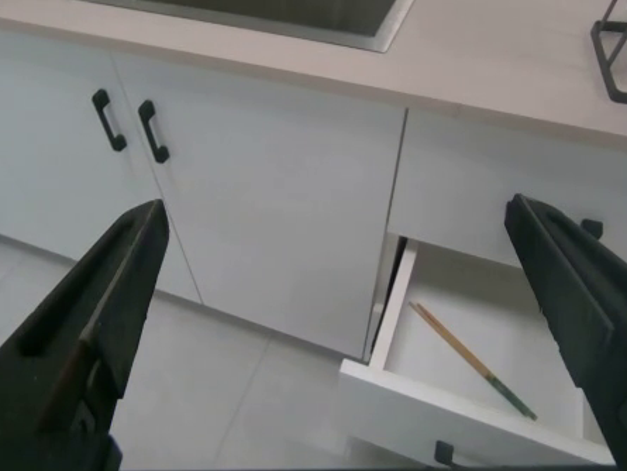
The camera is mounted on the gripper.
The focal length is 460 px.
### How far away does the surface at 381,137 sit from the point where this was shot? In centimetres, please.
52.0

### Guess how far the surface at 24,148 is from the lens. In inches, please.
31.5

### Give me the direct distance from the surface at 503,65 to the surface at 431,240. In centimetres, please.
22.6

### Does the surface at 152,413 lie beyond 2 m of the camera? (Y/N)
N

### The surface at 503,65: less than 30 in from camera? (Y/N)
Y

